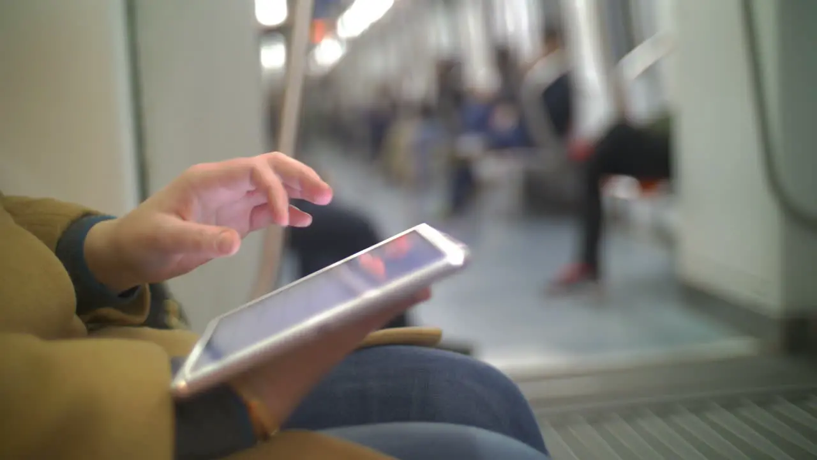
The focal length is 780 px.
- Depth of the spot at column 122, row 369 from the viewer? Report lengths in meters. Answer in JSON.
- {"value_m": 0.556}
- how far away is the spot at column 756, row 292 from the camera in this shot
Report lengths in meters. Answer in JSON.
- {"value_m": 1.884}
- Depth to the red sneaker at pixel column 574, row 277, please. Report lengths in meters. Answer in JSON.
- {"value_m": 2.725}
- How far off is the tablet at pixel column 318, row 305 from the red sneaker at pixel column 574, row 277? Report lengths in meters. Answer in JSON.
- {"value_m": 2.236}
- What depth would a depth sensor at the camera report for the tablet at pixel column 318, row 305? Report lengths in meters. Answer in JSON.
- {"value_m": 0.588}
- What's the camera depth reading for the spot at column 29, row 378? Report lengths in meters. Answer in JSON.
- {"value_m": 0.528}
